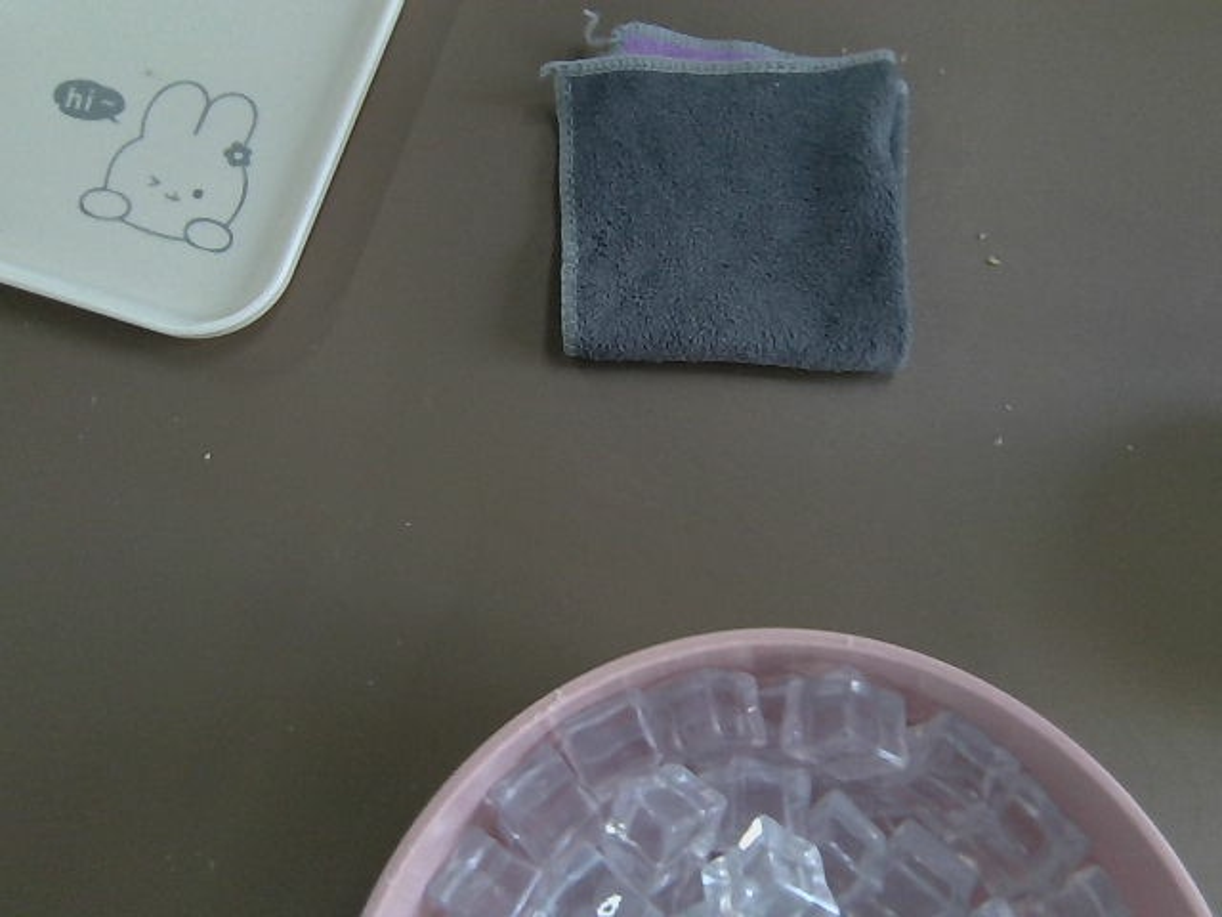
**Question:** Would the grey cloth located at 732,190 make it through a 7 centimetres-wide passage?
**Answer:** no

